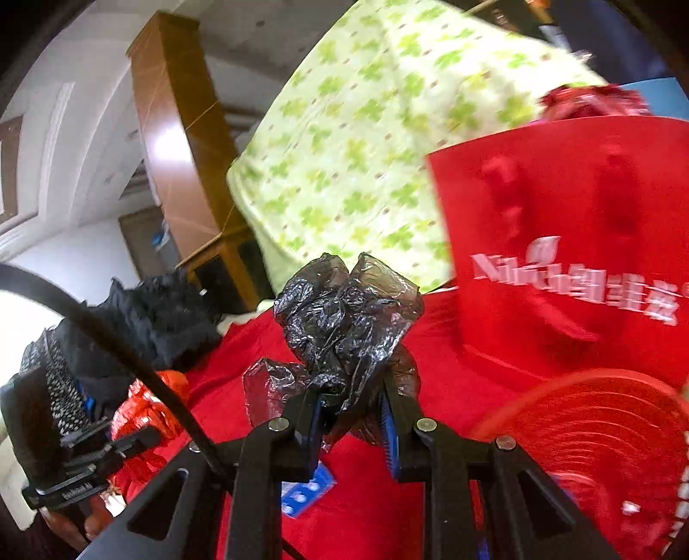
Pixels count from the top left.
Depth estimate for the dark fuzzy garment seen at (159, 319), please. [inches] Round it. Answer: about 30 in
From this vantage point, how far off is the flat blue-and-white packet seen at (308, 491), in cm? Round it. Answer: about 27 cm
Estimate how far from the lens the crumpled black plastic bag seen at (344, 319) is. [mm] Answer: about 108 mm
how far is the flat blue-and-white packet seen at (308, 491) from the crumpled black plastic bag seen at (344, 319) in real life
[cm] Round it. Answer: about 28 cm
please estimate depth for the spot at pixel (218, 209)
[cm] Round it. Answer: about 106 cm
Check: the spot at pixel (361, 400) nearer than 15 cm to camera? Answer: yes
